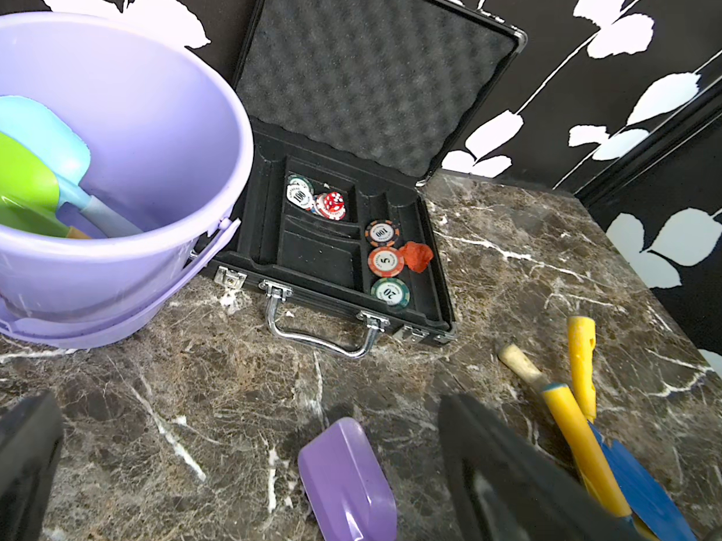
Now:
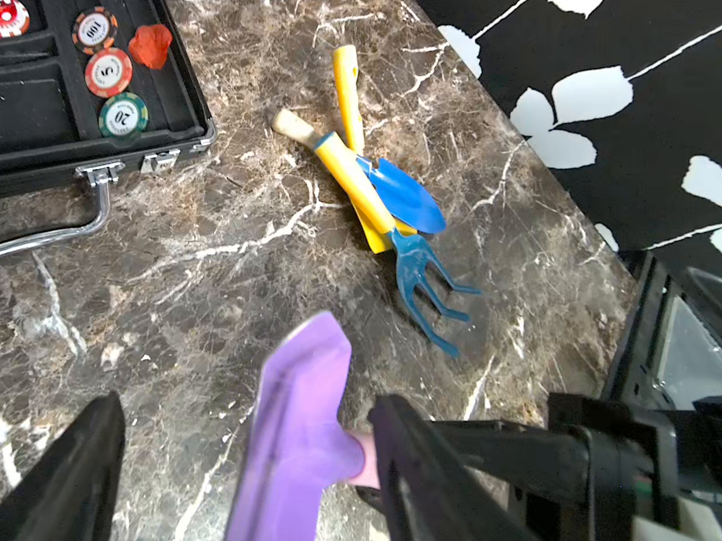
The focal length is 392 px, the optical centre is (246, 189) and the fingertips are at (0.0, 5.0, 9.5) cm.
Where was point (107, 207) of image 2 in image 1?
[369, 347]
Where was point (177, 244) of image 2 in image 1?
[406, 404]
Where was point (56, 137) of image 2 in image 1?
[347, 286]
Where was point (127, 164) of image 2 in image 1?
[391, 324]
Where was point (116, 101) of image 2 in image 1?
[387, 281]
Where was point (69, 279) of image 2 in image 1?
[330, 383]
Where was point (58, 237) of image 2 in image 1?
[332, 350]
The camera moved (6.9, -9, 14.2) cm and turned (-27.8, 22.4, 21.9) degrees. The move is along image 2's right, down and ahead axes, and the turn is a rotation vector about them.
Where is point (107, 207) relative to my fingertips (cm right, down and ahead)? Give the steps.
In image 1: (369, 347)
Lens distortion: small
With the camera's turn undone = (369, 347) rotated by (27.8, -22.4, -21.9) degrees = (220, 125)
Disparity in x = 220 − 107 = 113 px
Pixels from centre = 220 − 246 = -26 px
Depth = (focal length × move right − pixels from centre × move ahead) ÷ disparity = (392 × 6.9 − (-26) × 14.2) ÷ 113 = (2704.8 − (-369.2)) ÷ 113 = 3074 ÷ 113 = 27.2 cm
Right of the camera = (x − centre x) × depth ÷ focal length = (107 − 246) × 27.2 ÷ 392 = -9.6 cm
Down from the camera = (y − centre y) × depth ÷ focal length = (207 − 189) × 27.2 ÷ 392 = 1.2 cm
Offset = (right, down, depth) − fingertips = (-9.6, 1.2, 27.2) − (0.0, 5.0, 9.5) = (-9.6, -3.8, 17.7) cm
If I closed now, would that point be between the fingertips? no
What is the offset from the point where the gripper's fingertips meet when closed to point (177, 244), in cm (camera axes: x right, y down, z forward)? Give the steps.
In image 1: (406, 404)
Lens distortion: small, but non-square pixels can throw off triangulation
Depth by eye ≈ 30.7 cm
Right of the camera ≈ -5.5 cm
Down from the camera ≈ 4.0 cm
Offset = (right, down, depth) − fingertips = (-5.5, 4.0, 30.7) − (0.0, 5.0, 9.5) = (-5.5, -1.0, 21.2) cm
If I closed now, would that point be between the fingertips? no
